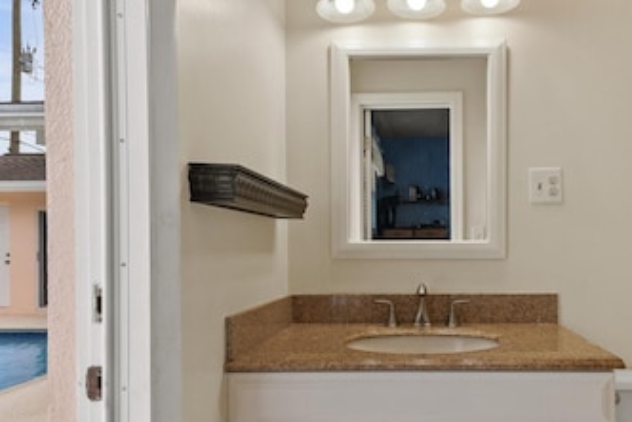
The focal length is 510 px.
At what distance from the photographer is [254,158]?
4.89 ft

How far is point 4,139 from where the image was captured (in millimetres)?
1824

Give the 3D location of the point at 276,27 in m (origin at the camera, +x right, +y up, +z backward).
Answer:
(-0.11, 0.60, -1.76)

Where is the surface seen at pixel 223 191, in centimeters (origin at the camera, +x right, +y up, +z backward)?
(-17, 4, -108)

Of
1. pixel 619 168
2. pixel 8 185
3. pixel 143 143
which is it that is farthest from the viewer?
pixel 8 185

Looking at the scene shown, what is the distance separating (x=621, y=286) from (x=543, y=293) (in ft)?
0.87

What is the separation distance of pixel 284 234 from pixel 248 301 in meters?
0.41

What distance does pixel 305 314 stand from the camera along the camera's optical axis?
1770 millimetres

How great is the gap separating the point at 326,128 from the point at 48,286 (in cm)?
104

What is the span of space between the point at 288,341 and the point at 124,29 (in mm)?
871

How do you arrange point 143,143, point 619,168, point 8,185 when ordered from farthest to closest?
point 8,185 > point 619,168 > point 143,143

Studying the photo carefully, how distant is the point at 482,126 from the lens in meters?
1.69

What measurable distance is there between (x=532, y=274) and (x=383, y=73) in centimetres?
87

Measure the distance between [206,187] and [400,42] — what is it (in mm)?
1000

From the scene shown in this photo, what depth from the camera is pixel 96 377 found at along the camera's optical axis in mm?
993

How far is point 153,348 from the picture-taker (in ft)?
3.31

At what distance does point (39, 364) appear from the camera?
314 cm

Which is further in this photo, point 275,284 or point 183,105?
point 275,284

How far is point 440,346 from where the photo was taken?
1547 mm

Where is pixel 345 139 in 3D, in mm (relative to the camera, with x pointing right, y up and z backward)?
(118, 247, -1795)

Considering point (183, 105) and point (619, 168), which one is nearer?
point (183, 105)

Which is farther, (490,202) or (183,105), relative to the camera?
(490,202)

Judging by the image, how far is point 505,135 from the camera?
166 cm
